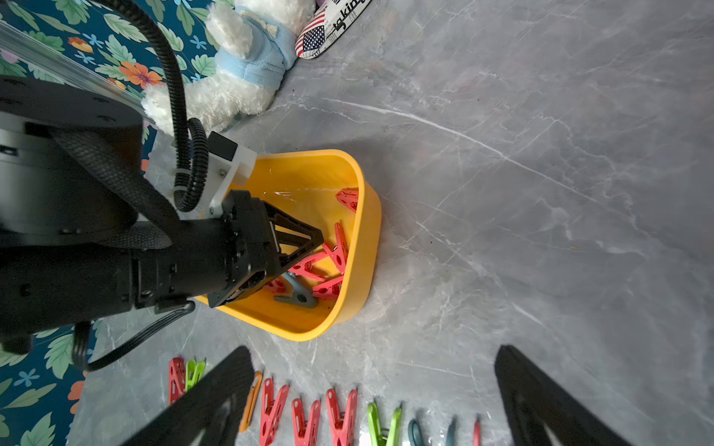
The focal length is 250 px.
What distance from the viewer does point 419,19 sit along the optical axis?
32.4 centimetres

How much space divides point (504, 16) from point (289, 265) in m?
0.326

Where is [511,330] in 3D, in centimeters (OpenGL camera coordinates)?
(11.2, -8.2, -19.4)

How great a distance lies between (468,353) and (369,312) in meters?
0.094

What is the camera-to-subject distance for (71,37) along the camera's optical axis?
0.487 metres

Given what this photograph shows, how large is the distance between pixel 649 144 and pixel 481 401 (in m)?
0.219

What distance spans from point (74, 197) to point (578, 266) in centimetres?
29.5

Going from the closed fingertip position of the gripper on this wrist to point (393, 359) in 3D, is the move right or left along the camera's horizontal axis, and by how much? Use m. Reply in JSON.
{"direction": "right", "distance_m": 0.023}

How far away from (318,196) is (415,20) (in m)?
0.249

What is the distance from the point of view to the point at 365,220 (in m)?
0.221

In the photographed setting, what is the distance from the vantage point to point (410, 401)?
21.4 centimetres

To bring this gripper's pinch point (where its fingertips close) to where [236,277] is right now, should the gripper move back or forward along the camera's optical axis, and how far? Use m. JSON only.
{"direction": "forward", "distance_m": 0.081}

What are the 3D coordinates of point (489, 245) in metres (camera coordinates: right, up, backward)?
(0.105, -0.022, -0.217)

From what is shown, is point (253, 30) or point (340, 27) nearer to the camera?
point (253, 30)

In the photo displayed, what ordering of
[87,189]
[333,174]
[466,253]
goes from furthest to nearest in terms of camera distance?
[333,174]
[466,253]
[87,189]

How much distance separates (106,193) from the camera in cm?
11.3

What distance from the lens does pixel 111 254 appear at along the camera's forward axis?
5.12 inches

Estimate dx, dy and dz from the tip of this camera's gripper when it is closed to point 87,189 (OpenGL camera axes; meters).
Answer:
(-0.122, 0.062, -0.013)

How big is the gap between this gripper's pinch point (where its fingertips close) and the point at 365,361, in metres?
0.166

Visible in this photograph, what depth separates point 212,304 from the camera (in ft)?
0.667

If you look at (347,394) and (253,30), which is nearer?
(347,394)

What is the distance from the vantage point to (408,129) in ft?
0.942

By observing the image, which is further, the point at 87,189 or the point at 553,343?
the point at 553,343

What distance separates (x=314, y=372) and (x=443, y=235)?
0.190 m

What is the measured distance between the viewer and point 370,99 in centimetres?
32.8

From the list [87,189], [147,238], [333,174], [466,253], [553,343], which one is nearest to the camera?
[87,189]

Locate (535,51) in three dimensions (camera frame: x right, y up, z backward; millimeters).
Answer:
(163, 151, -242)
